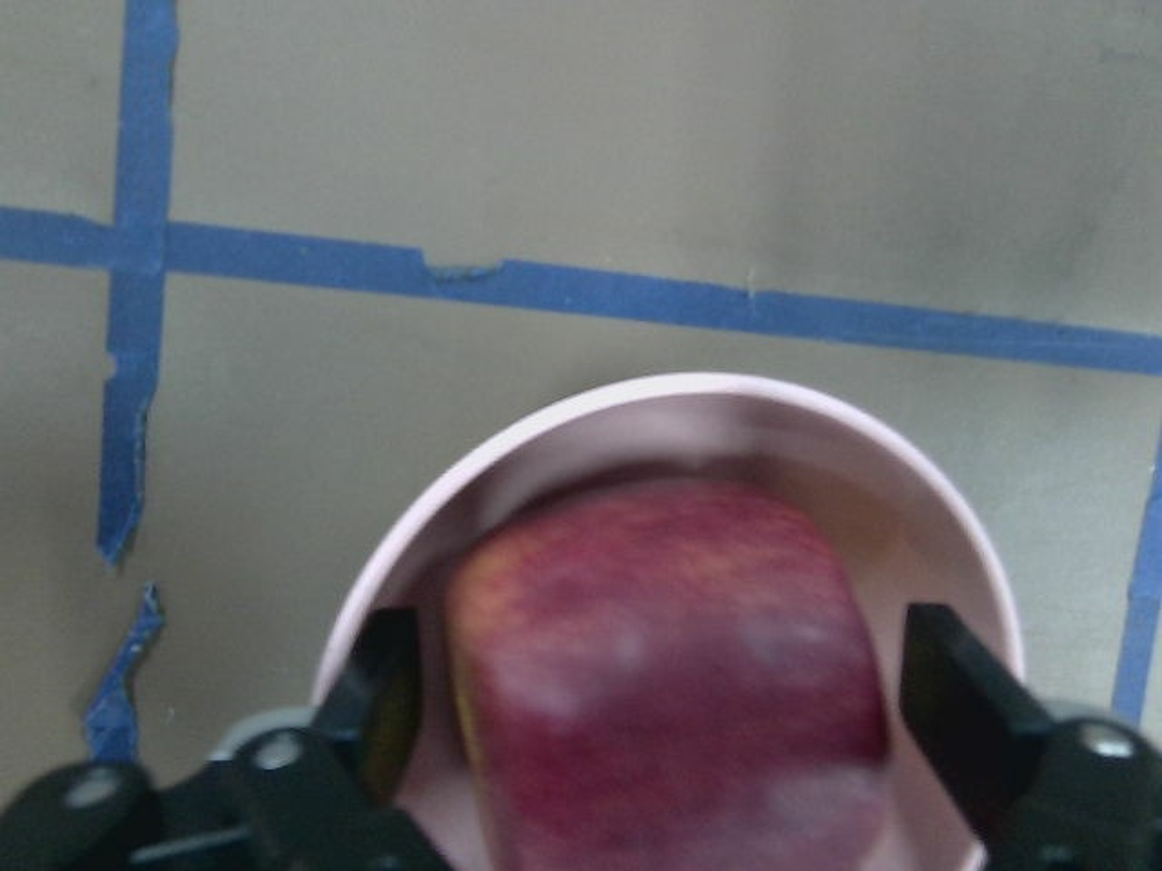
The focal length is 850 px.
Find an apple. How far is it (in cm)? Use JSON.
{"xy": [667, 679], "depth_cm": 13.3}
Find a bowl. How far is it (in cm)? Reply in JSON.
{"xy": [910, 539], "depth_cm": 19.7}
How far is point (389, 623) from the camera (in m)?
0.139
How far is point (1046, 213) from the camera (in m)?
0.199
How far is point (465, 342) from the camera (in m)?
0.178
